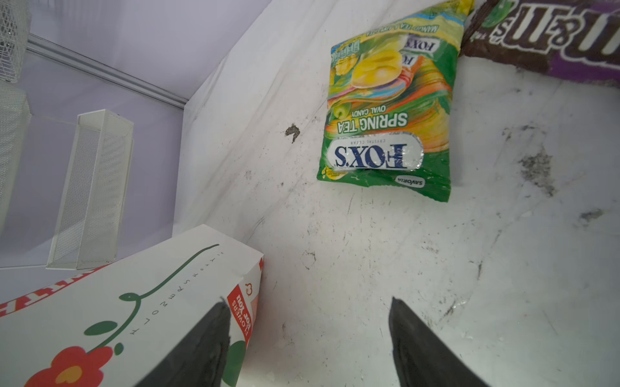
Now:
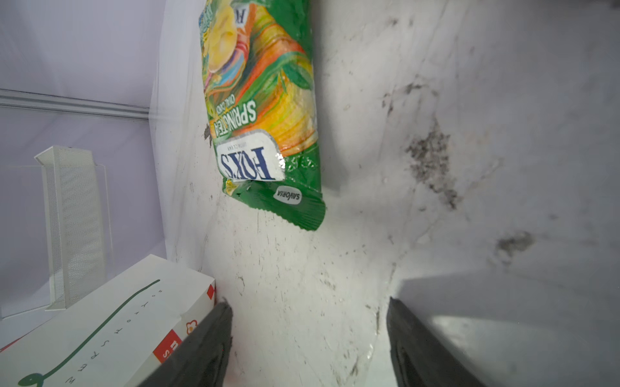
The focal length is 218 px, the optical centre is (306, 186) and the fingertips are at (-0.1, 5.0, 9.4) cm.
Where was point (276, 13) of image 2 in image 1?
[440, 66]
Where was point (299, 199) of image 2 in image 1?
[422, 184]
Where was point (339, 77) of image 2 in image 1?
[465, 113]
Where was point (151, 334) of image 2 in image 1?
[223, 283]
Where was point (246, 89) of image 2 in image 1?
[401, 105]
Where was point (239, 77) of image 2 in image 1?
[396, 96]
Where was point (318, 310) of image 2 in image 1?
[415, 270]
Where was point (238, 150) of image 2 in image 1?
[365, 144]
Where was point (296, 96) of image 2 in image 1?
[444, 117]
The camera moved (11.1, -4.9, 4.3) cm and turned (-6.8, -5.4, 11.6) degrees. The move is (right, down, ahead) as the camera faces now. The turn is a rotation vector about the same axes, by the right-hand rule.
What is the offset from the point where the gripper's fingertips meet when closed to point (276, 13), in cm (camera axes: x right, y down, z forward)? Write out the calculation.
Same point in image 1: (440, 66)
Lens distortion: small
Corrected for the turn = (440, 66) rotated by (6.8, 5.4, -11.6) degrees = (449, -11)
Shift in x = 449 - 276 = 173 px
Pixels from centre = 449 - 306 = 143 px
Depth = (focal length * move right - pixels from centre * move ahead) / shift = (218 * 11.1 - 143 * 4.3) / 173 = (2419.8 - 614.9) / 173 = 1804.9 / 173 = 10.4 cm
Right of the camera ≈ -1.4 cm
Down from the camera ≈ -7.8 cm
Offset = (right, down, depth) - fingertips = (-1.4, -7.8, 10.4) - (-0.1, 5.0, 9.4) = (-1.3, -12.8, 1.0) cm
Would closing now pinch that exact spot? no
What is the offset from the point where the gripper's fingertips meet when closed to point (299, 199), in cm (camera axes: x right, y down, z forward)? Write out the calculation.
Same point in image 1: (422, 184)
Lens distortion: small
Corrected for the turn = (422, 184) rotated by (6.8, 5.4, -11.6) degrees = (446, 130)
Shift in x = 446 - 299 = 147 px
Pixels from centre = 446 - 306 = 140 px
Depth = (focal length * move right - pixels from centre * move ahead) / shift = (218 * 11.1 - 140 * 4.3) / 147 = (2419.8 - 602) / 147 = 1817.8 / 147 = 12.4 cm
Right of the camera = (x - centre x) * depth / focal length = (299 - 306) * 12.4 / 218 = -0.4 cm
Down from the camera = (y - centre y) * depth / focal length = (199 - 186) * 12.4 / 218 = 0.7 cm
Offset = (right, down, depth) - fingertips = (-0.4, 0.7, 12.4) - (-0.1, 5.0, 9.4) = (-0.3, -4.3, 3.0) cm
Would closing now pinch that exact spot? no
